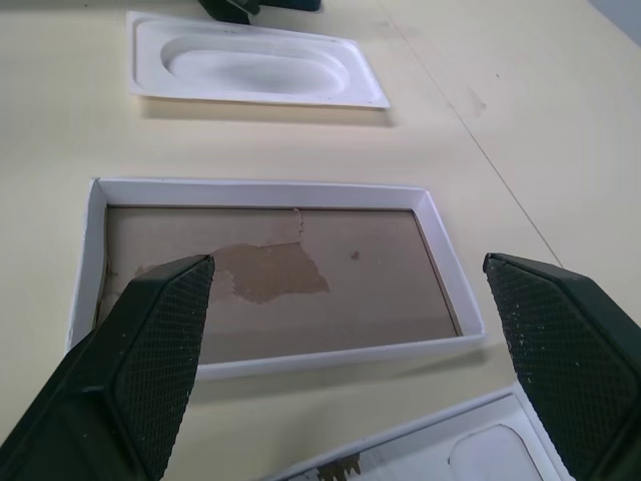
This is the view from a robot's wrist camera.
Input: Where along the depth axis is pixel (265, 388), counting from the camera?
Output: Depth: 6.7 inches.
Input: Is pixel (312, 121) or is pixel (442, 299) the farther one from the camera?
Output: Pixel (312, 121).
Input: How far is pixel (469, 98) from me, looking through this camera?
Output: The camera is 14.1 inches from pixel (469, 98).
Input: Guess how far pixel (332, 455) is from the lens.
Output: 6.4 inches from the camera.
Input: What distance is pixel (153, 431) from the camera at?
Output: About 2.6 inches.
